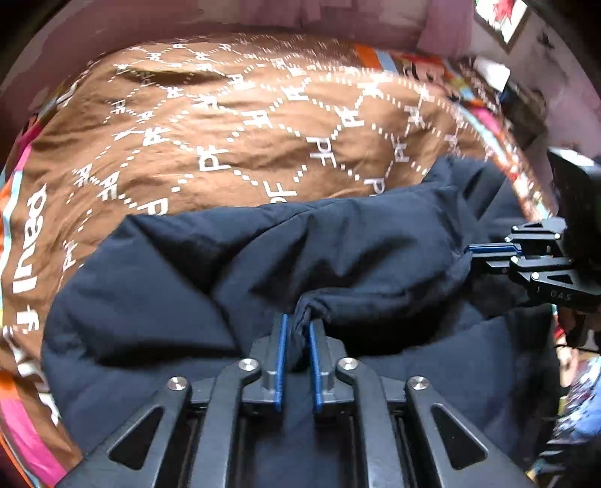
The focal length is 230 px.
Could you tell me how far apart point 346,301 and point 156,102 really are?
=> I'd say 369mm.
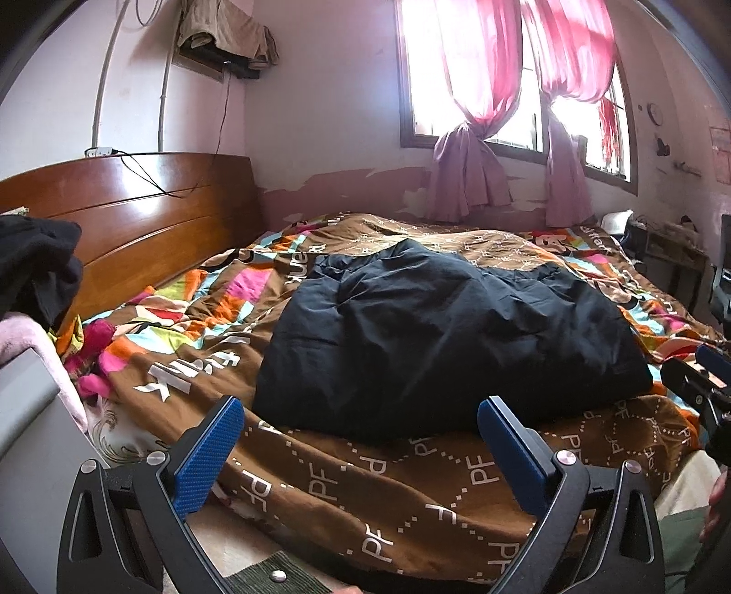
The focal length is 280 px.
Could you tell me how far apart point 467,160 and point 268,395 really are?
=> I'd say 1491mm.
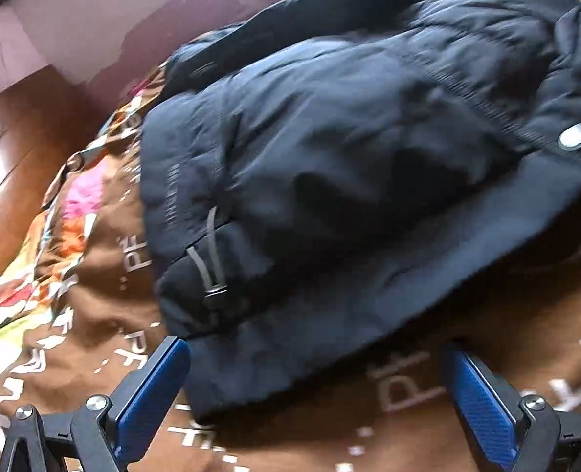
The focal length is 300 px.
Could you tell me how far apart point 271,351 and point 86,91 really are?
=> I'd say 1655mm.
